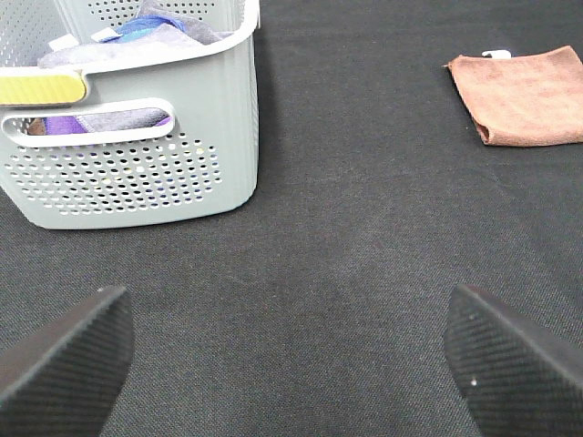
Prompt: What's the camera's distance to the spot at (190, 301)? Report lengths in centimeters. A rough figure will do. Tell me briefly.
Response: The depth of the spot at (190, 301) is 38 centimeters.

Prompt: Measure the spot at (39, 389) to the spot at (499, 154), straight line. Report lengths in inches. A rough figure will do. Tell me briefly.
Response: The estimated distance from the spot at (499, 154) to the spot at (39, 389) is 19 inches.

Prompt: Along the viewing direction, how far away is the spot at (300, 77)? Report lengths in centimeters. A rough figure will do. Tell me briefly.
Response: The depth of the spot at (300, 77) is 57 centimeters.

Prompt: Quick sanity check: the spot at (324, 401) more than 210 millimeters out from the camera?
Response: Yep

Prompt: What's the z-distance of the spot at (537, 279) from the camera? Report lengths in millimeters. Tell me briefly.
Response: The camera sees the spot at (537, 279) at a depth of 384 millimeters.

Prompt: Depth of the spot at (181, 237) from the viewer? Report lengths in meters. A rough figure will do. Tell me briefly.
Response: The depth of the spot at (181, 237) is 0.42 meters.

